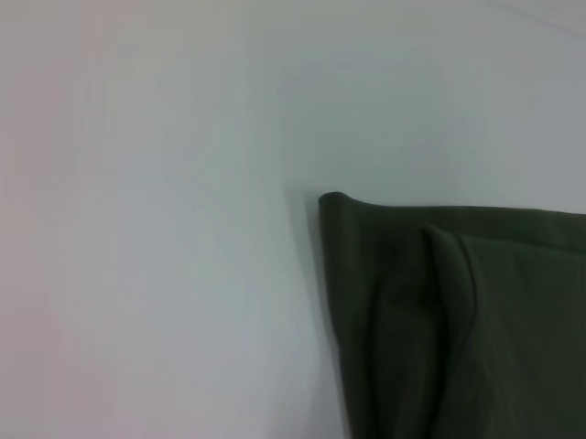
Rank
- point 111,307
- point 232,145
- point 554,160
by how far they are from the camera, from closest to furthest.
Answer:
1. point 111,307
2. point 232,145
3. point 554,160

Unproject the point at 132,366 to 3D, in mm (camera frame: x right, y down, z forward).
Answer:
(-51, 47, 185)

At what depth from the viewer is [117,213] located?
203 mm

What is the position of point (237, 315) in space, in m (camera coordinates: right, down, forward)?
(-0.018, 0.035, 0.208)

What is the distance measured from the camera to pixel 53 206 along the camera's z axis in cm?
19.5

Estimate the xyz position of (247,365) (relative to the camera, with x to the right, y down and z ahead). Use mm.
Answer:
(-14, 52, 202)

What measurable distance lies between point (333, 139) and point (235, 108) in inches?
1.92

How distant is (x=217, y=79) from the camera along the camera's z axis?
246 mm

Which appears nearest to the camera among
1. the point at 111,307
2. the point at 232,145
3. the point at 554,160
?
the point at 111,307

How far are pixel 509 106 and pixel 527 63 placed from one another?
1.86 inches

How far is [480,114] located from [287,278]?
0.543ft

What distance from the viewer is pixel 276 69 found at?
263mm

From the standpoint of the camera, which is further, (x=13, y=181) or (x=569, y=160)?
(x=569, y=160)

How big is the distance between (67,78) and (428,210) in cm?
16.8

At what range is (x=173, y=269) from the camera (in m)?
0.204

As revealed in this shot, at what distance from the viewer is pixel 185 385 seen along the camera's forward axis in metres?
0.190

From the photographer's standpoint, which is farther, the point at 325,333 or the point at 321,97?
the point at 321,97

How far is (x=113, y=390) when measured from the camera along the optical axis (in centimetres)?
18.0

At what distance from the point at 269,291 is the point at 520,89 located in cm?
22.4

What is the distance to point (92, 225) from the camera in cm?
19.8

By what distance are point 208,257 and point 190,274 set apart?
10 millimetres

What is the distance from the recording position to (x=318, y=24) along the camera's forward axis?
28.8cm
